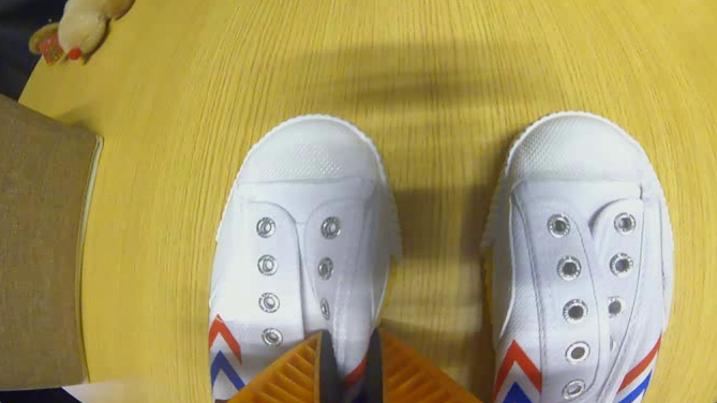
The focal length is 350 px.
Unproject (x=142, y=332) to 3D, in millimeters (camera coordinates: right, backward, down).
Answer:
(-162, -210, 113)

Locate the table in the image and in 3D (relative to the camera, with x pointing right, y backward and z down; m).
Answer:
(431, 47), at (0.046, -0.197, -0.110)

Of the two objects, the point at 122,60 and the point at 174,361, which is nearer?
the point at 174,361

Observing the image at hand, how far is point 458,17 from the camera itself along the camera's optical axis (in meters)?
0.198

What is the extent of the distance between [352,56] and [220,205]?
0.457 feet

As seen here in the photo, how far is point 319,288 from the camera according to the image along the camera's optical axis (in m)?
0.142

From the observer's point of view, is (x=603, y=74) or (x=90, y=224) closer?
(x=603, y=74)

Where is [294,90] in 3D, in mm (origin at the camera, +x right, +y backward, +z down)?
(-42, -217, -83)

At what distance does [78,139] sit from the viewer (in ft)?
0.787

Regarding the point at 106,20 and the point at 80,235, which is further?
the point at 106,20

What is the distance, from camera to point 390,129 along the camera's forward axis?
191 millimetres

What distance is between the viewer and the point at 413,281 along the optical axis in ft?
0.555

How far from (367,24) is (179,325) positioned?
10.61 inches

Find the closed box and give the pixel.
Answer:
(2, 251)

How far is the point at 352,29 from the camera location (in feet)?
0.714

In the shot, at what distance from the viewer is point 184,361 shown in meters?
0.195

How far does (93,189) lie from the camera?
0.849 ft

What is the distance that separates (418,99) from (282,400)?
18.0 cm

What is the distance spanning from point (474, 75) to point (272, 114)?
12.9cm
